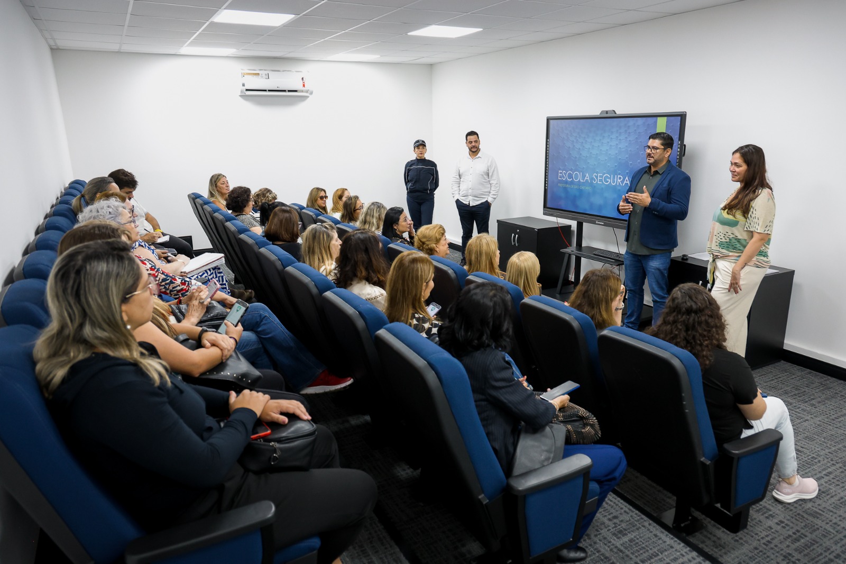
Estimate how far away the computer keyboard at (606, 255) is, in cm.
538.7
